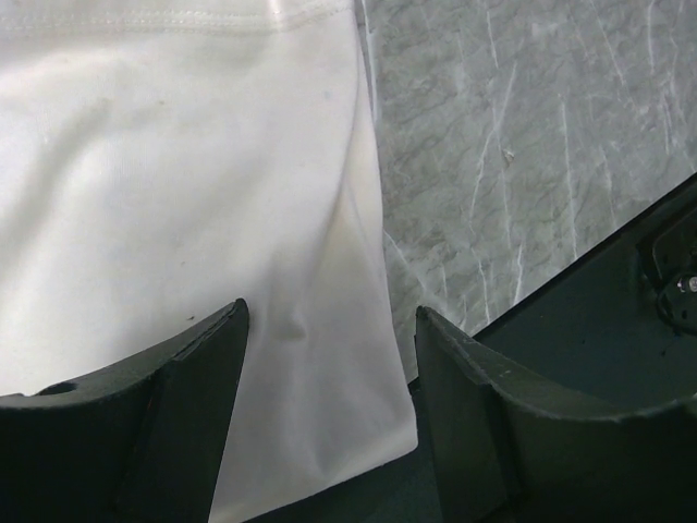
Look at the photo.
Between point (113, 303) and point (395, 84), the one closer to the camera is point (113, 303).
The distance between the lens and point (248, 178) is 0.156 m.
Of point (159, 367) and point (291, 286), the one farther from the camera is point (291, 286).
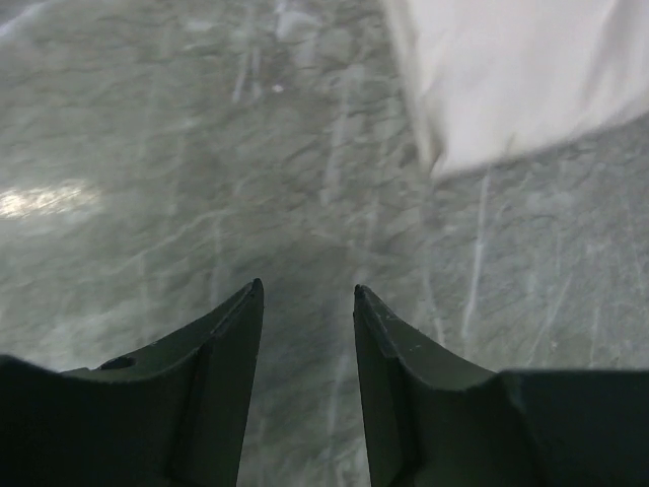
Between point (424, 77) and point (377, 384), the one closer to the camera is point (377, 384).
The distance between the lens and point (374, 393) is 0.090 m.
Of point (319, 456) and point (174, 174), the one farther from the camera is point (319, 456).
